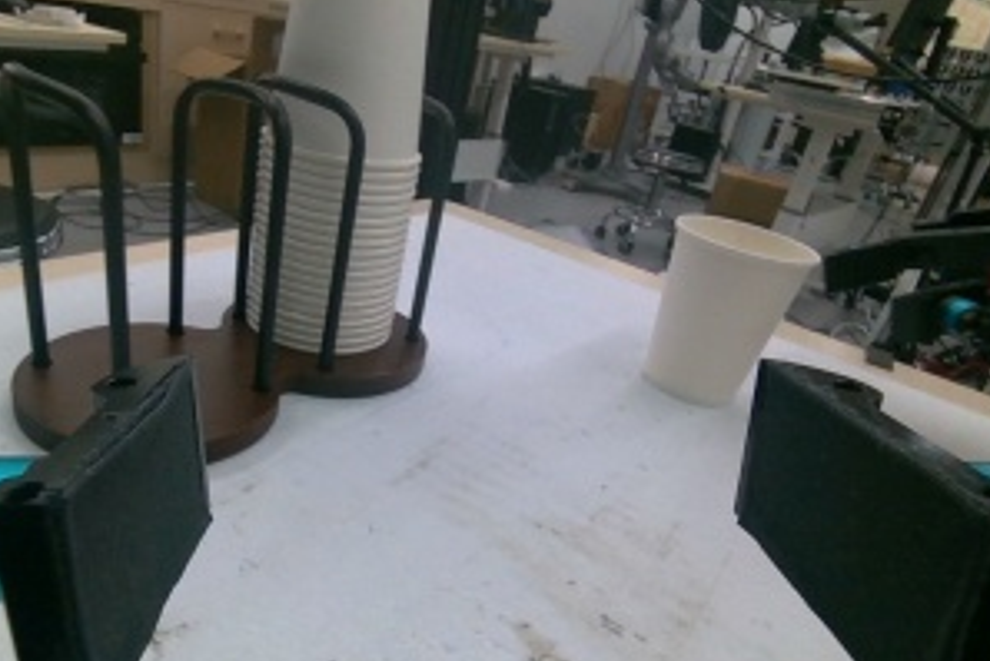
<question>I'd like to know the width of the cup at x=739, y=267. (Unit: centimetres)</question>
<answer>6 centimetres</answer>
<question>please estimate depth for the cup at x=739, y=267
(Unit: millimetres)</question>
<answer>365 millimetres</answer>
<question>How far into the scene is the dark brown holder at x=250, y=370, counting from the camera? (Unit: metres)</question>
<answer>0.33 metres</answer>
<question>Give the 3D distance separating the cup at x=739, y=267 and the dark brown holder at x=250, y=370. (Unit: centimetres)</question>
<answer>25 centimetres</answer>
